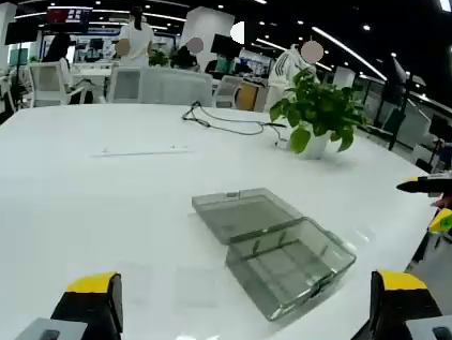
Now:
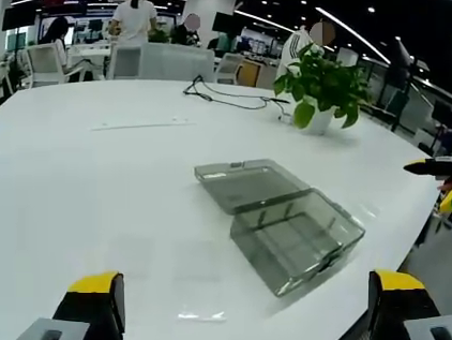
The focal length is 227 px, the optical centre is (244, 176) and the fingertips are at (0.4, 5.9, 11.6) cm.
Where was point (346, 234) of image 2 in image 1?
[338, 260]
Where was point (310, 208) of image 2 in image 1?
[303, 236]
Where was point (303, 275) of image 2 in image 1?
[295, 300]
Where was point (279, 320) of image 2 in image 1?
out of view
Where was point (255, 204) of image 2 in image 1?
[250, 234]
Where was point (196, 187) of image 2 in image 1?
[193, 217]
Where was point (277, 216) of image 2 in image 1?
[272, 244]
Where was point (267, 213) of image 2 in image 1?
[261, 242]
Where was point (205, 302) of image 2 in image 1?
[201, 326]
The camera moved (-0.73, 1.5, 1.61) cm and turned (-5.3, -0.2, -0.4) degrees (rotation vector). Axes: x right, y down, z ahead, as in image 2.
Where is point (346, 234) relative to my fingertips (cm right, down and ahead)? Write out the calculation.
Match in image 1: (338, 260)
Lens distortion: large, but it has little effect on this depth
Without the rotation = (338, 260) rotated by (5.3, 0.2, 0.4) degrees = (336, 238)
Parallax in x = 336 - 346 = -10 px
Pixels from centre = 336 - 244 = 92 px
Depth = (focal length * move right - pixels from centre * move ahead) / parallax = (227 * (-0.73) - 92 * 1.61) / (-10) = (-165.71 - 148.12) / (-10) = -313.83 / (-10) = 31.4 cm
Right of the camera ≈ 15.6 cm
Down from the camera ≈ 8.9 cm
From the fingertips = (right, down, depth) - fingertips = (15.6, 8.9, 31.4) - (0.4, 5.9, 11.6) = (15.2, 3.0, 19.8) cm
Between the fingers? no
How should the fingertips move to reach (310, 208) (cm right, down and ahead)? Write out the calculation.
Match in image 1: (303, 236)
Lens distortion: small
Without the rotation = (303, 236) rotated by (5.3, 0.2, 0.4) degrees = (302, 214)
Parallax in x = 302 - 310 = -8 px, too small to triangulate
Depth by eye ≈ 36.2 cm
Right of the camera ≈ 10.9 cm
Down from the camera ≈ 5.3 cm
From the fingertips = (right, down, depth) - fingertips = (10.9, 5.3, 36.2) - (0.4, 5.9, 11.6) = (10.5, -0.6, 24.6) cm
Between the fingers? no
